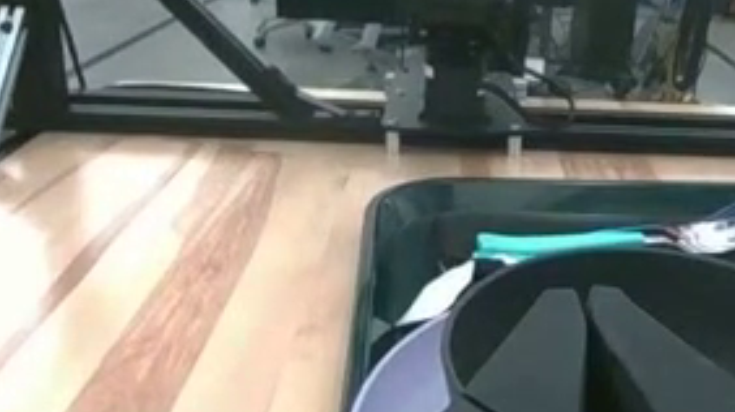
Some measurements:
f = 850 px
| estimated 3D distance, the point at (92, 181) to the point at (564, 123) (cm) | 40 |
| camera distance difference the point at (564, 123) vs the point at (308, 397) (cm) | 36 |
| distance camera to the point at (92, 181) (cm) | 68 |
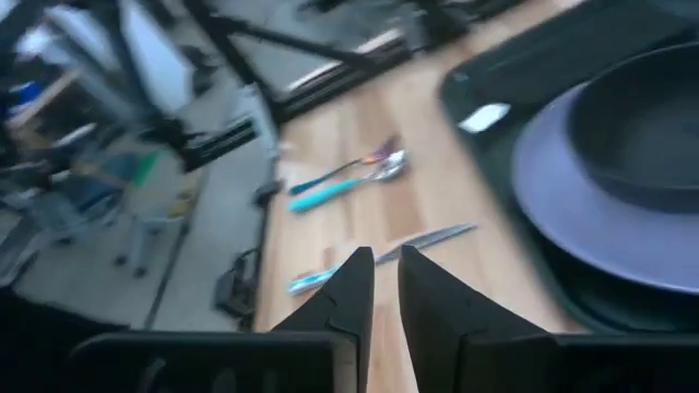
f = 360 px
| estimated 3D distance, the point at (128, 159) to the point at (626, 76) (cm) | 265 |
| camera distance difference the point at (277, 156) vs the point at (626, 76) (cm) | 38 |
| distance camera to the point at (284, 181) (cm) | 61 |
